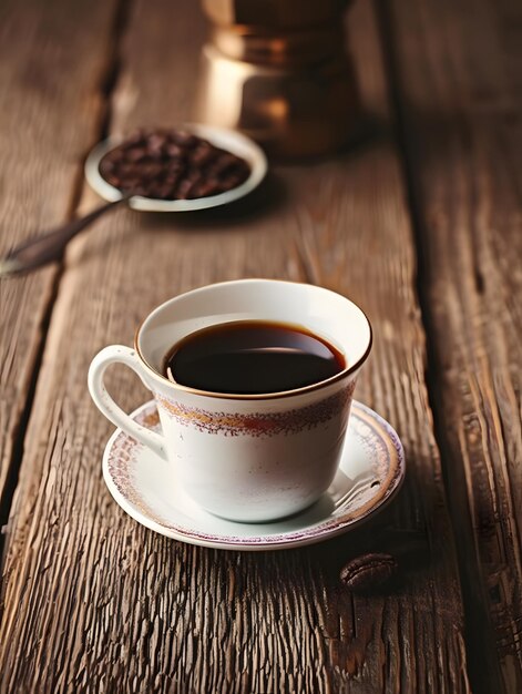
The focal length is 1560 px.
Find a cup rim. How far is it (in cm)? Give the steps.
Location: (252, 395)
Opposite edges: (134, 348), (369, 353)
Size in pixels = √((369 − 134)² + (353 − 348)²) = 235 px
True size ≈ 7.7 cm
Distance from the camera = focal length × true size ÷ size in pixels = 1560 × 7.7 ÷ 235 = 51.1 cm
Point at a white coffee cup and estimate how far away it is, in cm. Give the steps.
Location: (244, 426)
Opposite edges: (89, 381), (348, 412)
Size in pixels = √((348 − 89)² + (412 − 381)²) = 261 px
True size ≈ 8.8 cm
Distance from the camera = focal length × true size ÷ size in pixels = 1560 × 8.8 ÷ 261 = 52.6 cm
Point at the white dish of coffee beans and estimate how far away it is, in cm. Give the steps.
Location: (176, 167)
Opposite edges: (85, 172), (265, 165)
Size in pixels = √((265 − 85)² + (172 − 165)²) = 180 px
True size ≈ 9.2 cm
Distance from the camera = focal length × true size ÷ size in pixels = 1560 × 9.2 ÷ 180 = 79.7 cm
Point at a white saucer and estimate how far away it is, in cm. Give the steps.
Location: (307, 527)
Opposite edges: (114, 496), (400, 482)
Size in pixels = √((400 − 114)² + (496 − 482)²) = 286 px
True size ≈ 9.9 cm
Distance from the camera = focal length × true size ÷ size in pixels = 1560 × 9.9 ÷ 286 = 54.0 cm
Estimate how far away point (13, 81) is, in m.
0.94
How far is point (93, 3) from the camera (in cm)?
105.7
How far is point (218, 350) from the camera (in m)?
0.55
